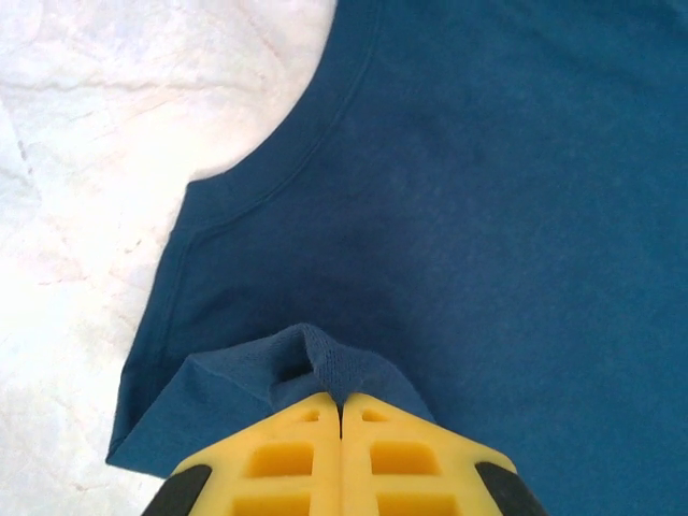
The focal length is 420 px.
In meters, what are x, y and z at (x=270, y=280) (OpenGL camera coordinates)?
(-0.036, -0.011, -0.226)

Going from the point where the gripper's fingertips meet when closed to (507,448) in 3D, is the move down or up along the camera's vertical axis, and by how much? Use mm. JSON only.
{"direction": "down", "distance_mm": 73}

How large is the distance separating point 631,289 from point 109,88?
30.9cm

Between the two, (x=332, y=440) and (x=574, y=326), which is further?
(x=574, y=326)

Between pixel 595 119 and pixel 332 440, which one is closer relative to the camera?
pixel 332 440

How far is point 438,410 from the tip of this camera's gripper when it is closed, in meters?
0.159

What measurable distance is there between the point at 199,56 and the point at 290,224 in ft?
0.332

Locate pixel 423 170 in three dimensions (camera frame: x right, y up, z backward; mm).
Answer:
(47, 49, -232)

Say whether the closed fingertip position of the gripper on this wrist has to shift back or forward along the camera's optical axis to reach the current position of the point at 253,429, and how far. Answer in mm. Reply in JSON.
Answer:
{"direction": "back", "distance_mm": 19}

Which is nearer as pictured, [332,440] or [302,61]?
[332,440]

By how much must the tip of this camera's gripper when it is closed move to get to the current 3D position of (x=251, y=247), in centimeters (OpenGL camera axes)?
(-4.7, 4.1, -13.2)

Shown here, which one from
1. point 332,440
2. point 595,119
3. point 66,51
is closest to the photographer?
point 332,440

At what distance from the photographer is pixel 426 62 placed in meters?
0.230

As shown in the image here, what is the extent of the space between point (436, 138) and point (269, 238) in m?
0.107

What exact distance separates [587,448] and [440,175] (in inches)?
7.02

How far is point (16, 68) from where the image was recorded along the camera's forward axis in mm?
216

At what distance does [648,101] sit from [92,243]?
32.0cm

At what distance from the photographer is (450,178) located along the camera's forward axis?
233mm

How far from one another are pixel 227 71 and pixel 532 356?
0.229 meters

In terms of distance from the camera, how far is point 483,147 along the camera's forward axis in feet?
0.765

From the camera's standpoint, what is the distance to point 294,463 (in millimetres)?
72

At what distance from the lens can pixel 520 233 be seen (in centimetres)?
23.5

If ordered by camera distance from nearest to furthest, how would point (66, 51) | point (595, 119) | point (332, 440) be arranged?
point (332, 440), point (66, 51), point (595, 119)

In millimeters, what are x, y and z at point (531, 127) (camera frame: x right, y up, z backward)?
(108, 74, -235)

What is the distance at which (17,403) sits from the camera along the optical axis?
8.66 inches

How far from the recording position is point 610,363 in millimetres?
239

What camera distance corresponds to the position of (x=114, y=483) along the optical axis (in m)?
0.225
